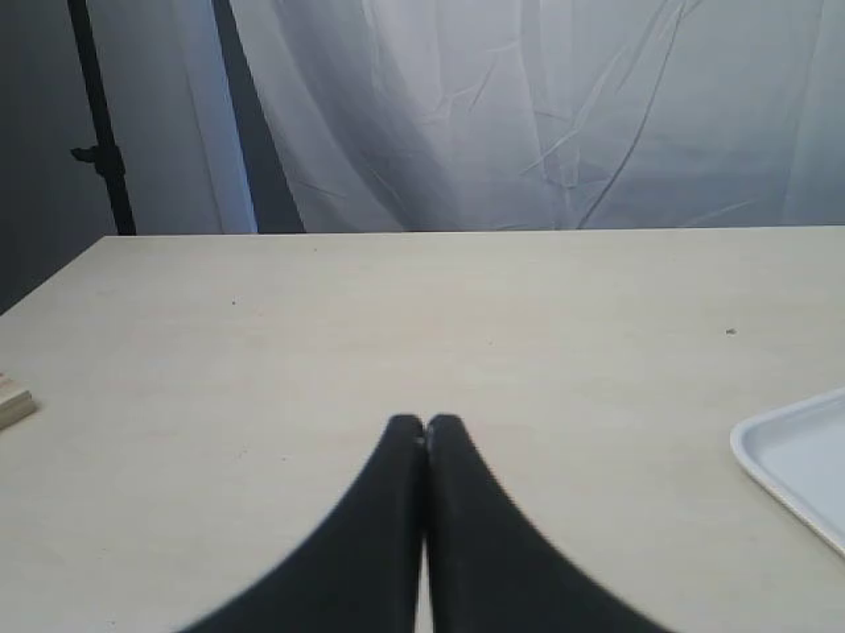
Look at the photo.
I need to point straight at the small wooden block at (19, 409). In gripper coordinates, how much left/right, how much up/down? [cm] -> 26.7 cm left, 15.6 cm down
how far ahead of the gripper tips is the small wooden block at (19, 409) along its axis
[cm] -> 27.7 cm
